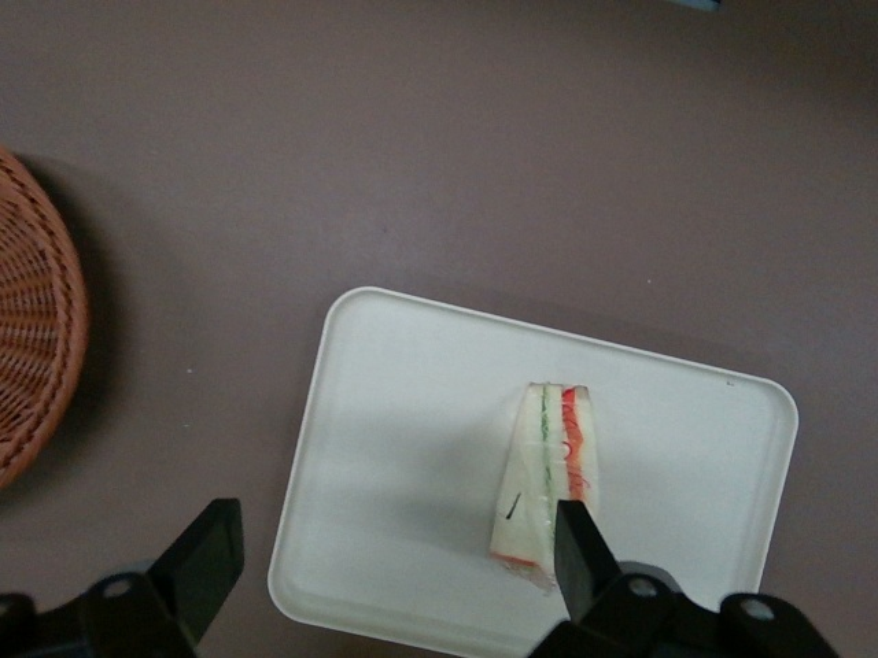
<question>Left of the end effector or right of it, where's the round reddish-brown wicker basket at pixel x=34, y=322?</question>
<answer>From what I can see, left.</answer>
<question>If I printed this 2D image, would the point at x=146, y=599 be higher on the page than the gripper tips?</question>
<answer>No.</answer>
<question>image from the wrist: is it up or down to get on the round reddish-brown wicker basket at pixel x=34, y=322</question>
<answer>Head up to aim at the round reddish-brown wicker basket at pixel x=34, y=322.</answer>
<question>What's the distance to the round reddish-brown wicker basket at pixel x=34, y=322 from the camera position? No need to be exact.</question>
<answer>16 inches.</answer>
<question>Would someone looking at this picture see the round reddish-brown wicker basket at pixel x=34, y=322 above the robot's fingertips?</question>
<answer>Yes.</answer>
